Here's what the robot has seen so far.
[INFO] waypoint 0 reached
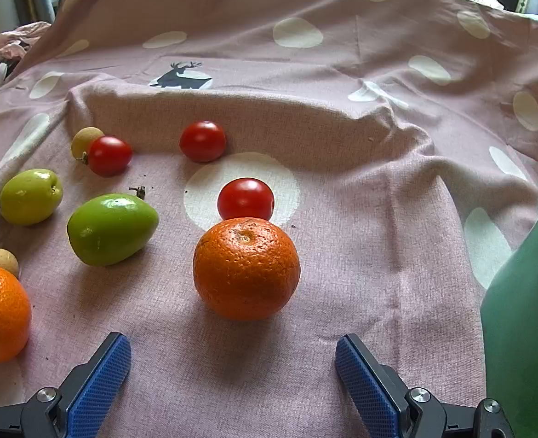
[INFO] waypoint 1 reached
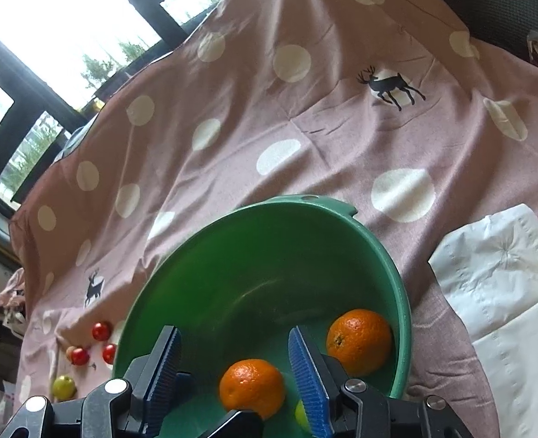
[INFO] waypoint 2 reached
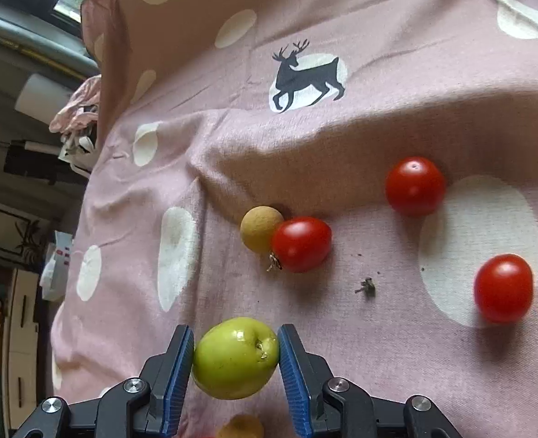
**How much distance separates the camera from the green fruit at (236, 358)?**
The camera is 9.9 centimeters from the green fruit at (236, 358).

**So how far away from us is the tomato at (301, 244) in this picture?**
Around 13.7 centimeters.

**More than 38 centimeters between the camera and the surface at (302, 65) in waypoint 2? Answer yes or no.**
no

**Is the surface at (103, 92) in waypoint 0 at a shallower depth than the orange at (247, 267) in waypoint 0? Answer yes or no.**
no

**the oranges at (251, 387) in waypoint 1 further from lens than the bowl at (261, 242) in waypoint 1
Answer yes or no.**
no

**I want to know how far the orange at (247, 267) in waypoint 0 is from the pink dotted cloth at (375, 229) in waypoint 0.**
That's roughly 8.4 centimeters.

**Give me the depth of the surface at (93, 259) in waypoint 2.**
It's roughly 29.9 centimeters from the lens.

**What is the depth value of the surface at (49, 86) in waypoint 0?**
Its depth is about 25.1 centimeters.

